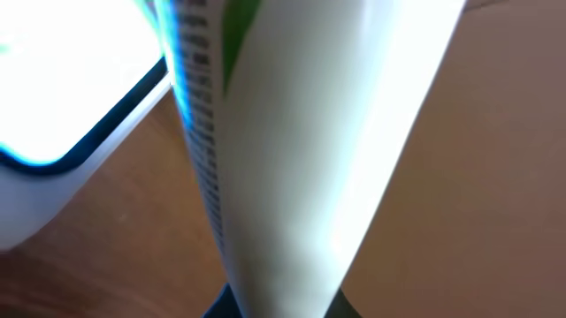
line length the scanner at pixel <26, 220> to the spot at pixel <546, 138>:
32.3 centimetres
the spot at pixel <127, 262> ↔ the spot at pixel <503, 155> distance:
30.2 centimetres
distance from camera to the scanner at pixel <26, 220>:
9.4 centimetres
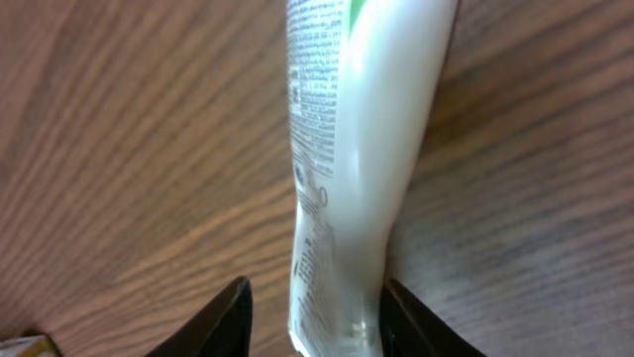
line length the white tube at pixel <346, 149> to the spot at pixel <104, 27>:
13.2 centimetres
the spot at pixel <27, 142> ↔ the spot at pixel <272, 76> distance:
16.4 centimetres
distance from camera to the spot at pixel <27, 142>:
18.8 centimetres
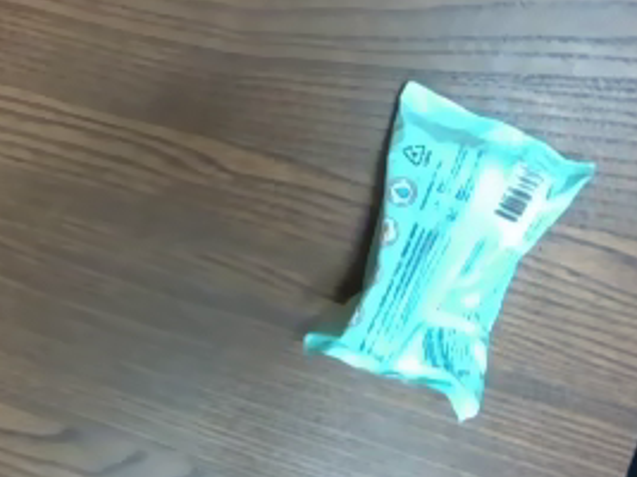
line length the spot at pixel <99, 177> to the teal packet at pixel <449, 246>:
16.8 centimetres
the spot at pixel <521, 397> ↔ the spot at pixel <237, 122> distance:
18.3 centimetres
distance from camera to the teal packet at pixel <449, 246>:
34.1 centimetres
